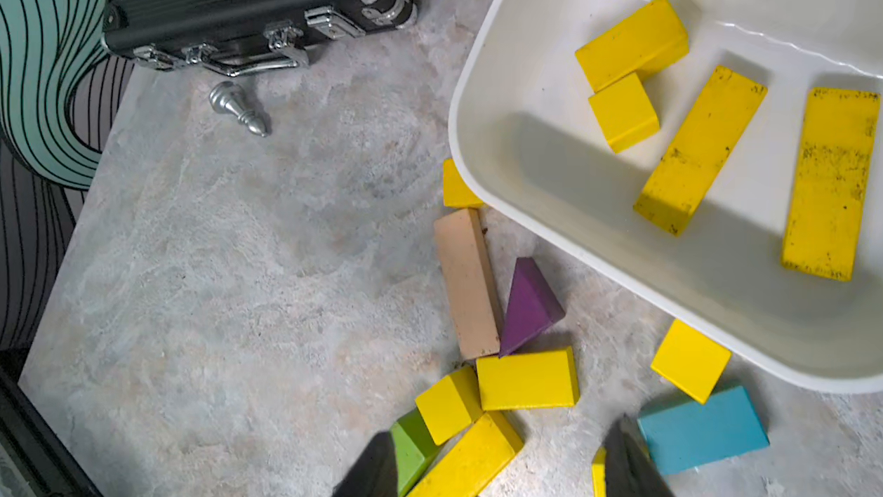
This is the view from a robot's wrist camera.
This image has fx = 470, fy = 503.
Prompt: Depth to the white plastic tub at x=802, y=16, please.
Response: ~24.5 centimetres.

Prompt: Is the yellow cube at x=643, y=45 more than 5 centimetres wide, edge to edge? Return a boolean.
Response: False

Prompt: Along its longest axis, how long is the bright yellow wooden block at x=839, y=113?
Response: ~9.0 centimetres.

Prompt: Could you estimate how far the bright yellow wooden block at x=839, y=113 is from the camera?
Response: ~24.4 centimetres.

